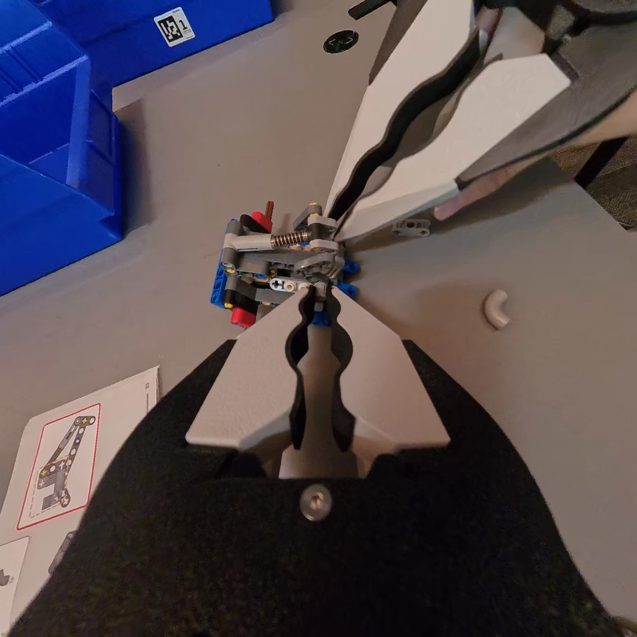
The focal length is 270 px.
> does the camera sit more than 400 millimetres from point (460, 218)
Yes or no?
no
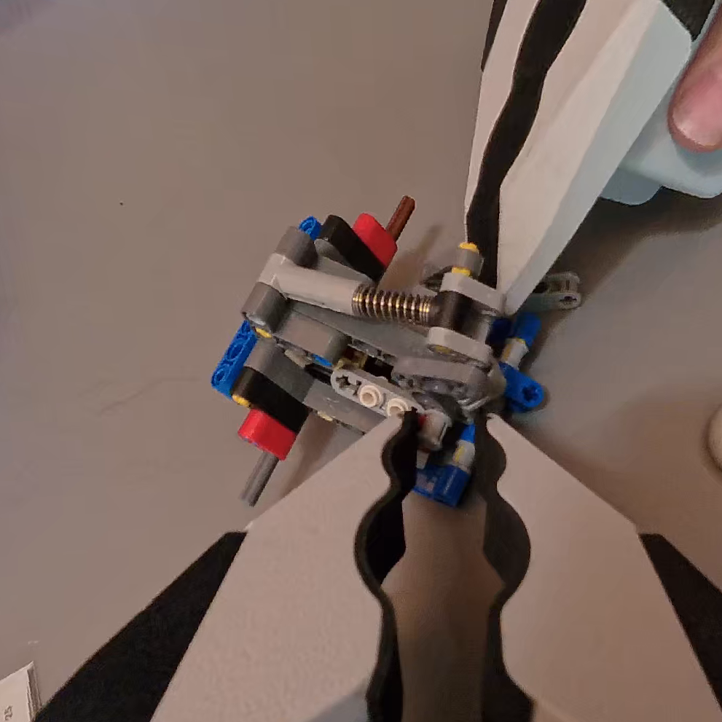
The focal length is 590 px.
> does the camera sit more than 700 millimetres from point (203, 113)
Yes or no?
no
